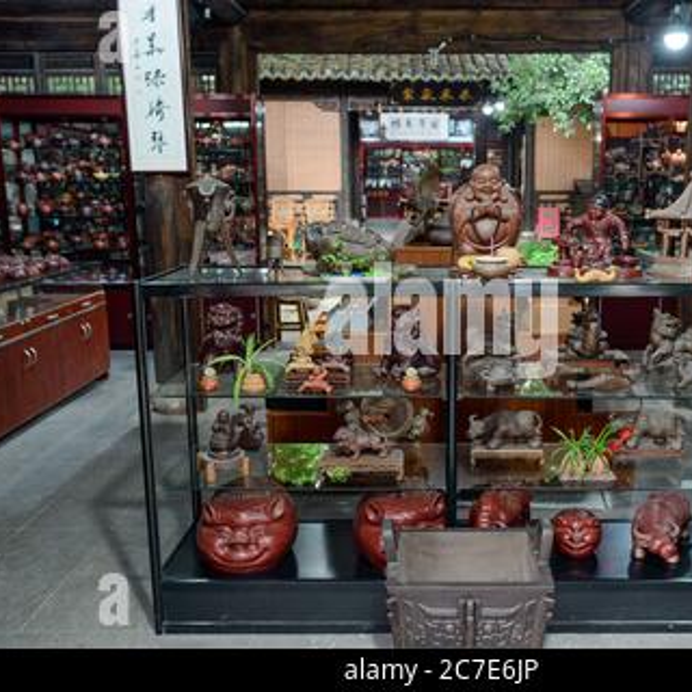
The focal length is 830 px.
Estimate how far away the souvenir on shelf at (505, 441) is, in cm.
377.1
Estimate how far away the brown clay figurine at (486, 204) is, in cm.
337.5
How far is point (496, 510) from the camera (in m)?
3.475
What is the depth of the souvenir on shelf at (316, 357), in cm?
352.9
